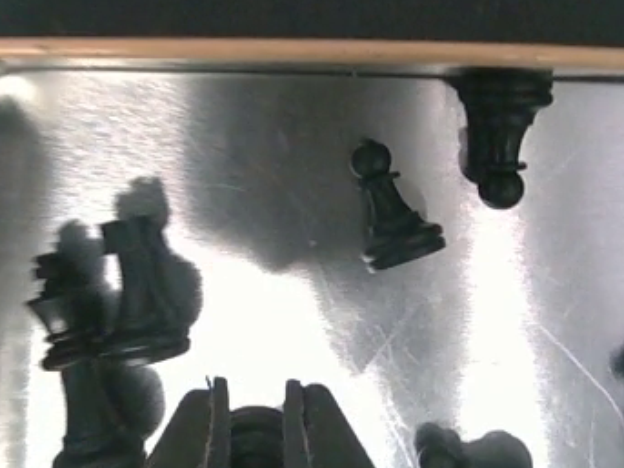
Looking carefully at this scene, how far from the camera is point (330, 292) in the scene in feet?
0.484

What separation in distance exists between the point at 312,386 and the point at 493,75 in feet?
0.223

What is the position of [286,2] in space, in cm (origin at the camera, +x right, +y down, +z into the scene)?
(-0.5, -4.7, 14.1)

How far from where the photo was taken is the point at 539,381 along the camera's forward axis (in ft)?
0.496

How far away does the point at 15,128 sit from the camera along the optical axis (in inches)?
5.52

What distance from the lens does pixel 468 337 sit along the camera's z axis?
0.491ft

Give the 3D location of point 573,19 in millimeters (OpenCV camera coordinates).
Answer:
(52, -43, 143)

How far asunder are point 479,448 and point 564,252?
0.143ft

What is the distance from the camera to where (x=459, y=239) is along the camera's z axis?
146mm

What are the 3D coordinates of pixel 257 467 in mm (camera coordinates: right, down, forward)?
(-7, 29, 91)

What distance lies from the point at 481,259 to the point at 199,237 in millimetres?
57

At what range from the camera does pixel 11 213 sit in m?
0.143

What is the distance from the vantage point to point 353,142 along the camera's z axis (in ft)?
0.468

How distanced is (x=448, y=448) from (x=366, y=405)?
1.8 cm

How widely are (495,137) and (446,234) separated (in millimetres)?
23

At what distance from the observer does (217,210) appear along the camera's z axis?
5.68 inches

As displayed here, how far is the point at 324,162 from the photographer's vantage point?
0.470 ft

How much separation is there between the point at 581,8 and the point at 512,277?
0.055 meters
